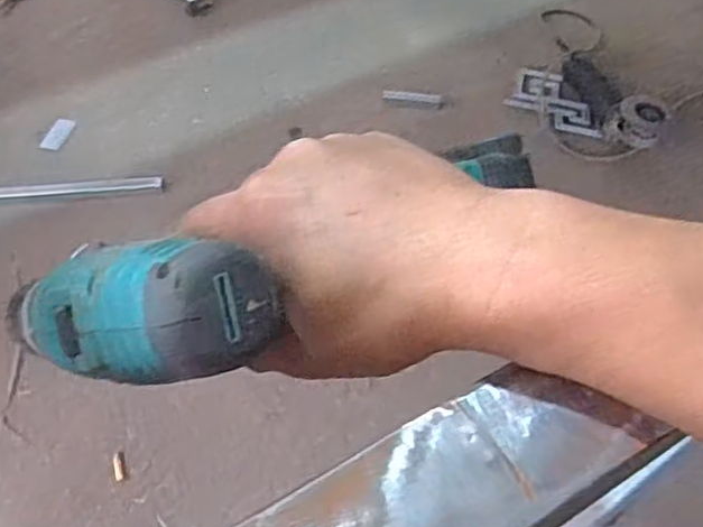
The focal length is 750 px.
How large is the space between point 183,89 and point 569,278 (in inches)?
53.00

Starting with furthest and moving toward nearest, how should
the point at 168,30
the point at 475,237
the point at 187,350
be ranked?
the point at 168,30
the point at 475,237
the point at 187,350

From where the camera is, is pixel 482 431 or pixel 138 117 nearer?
pixel 482 431

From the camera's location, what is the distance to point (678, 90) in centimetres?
172.0

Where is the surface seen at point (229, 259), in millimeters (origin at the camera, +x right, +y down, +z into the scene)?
(-37, -1, 223)

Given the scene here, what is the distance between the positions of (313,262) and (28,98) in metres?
1.43

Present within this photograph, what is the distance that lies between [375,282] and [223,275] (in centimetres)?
5.3

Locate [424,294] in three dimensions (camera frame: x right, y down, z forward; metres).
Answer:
(0.024, 0.010, 0.244)

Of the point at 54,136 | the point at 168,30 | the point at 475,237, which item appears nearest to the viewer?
the point at 475,237

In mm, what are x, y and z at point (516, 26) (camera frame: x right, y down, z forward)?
(379, -546, 1709)

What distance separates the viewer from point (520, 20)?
67.49 inches

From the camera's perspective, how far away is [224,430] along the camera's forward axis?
100.3 cm

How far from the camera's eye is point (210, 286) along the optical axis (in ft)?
0.72

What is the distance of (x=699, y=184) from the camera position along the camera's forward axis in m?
1.47

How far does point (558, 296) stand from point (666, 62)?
1.89 metres

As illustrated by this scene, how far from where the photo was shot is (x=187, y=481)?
972 millimetres

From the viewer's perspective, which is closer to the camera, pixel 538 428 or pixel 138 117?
pixel 538 428

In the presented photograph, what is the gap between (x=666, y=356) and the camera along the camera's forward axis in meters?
0.23

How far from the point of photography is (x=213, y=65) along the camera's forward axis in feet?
5.05

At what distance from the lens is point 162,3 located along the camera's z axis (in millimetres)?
1722

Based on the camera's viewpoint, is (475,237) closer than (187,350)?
No

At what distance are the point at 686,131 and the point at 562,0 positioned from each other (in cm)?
46.0
